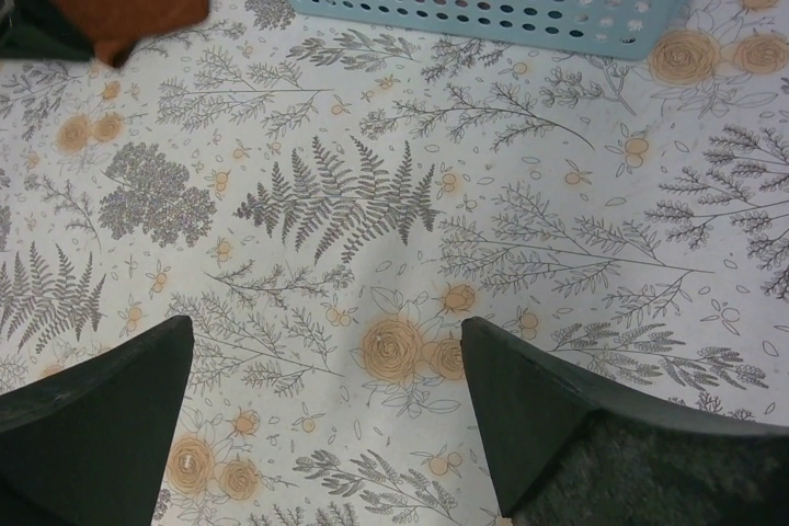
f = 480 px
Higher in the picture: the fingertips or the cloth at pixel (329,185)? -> The cloth at pixel (329,185)
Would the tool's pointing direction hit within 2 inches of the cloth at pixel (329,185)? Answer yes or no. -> No
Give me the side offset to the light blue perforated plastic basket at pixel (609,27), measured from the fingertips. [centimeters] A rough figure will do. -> 18 centimeters right
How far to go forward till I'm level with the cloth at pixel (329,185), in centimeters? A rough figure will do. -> 20 centimeters
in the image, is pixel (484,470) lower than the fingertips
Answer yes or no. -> Yes
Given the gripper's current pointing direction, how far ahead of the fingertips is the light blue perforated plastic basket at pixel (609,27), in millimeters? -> 222 millimeters
